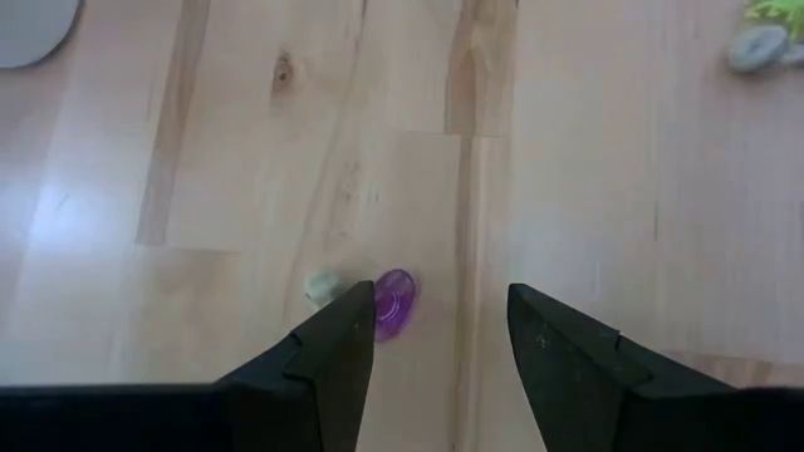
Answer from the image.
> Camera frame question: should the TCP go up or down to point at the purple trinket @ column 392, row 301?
Down
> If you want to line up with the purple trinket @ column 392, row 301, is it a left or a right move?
Left
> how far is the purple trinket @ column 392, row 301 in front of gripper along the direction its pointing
Roughly 1.9 cm
